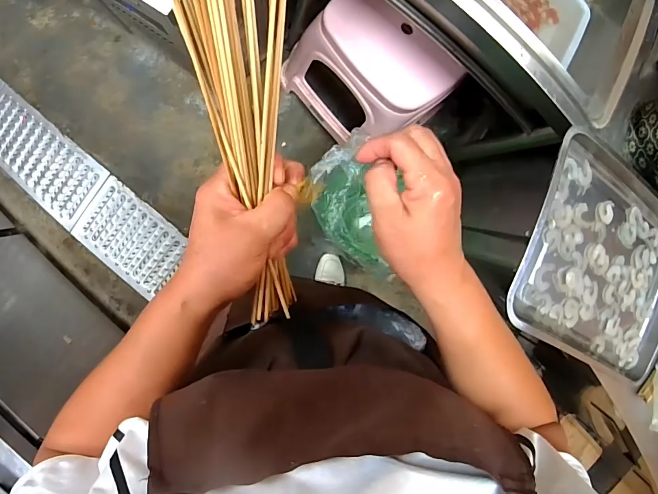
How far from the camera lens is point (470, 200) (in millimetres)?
914

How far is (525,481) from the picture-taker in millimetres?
221

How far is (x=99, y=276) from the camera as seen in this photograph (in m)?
1.23

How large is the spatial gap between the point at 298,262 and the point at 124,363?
107.6 centimetres

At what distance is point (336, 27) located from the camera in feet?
2.58

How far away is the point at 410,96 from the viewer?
0.83 meters

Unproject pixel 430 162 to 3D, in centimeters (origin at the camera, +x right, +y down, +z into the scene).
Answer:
(7.1, -5.6, 28.0)

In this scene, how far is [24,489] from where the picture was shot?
0.660 ft

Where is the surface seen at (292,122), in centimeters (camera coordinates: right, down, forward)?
(-10.6, -38.6, 127.8)

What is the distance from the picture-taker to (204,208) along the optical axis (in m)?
0.28

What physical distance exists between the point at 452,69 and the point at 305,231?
2.247 feet

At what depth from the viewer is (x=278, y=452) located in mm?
205

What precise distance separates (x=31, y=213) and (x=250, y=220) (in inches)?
51.90

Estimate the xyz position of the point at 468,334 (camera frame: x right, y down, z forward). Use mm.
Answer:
(110, 66, 309)

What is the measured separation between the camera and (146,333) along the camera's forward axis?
278 mm
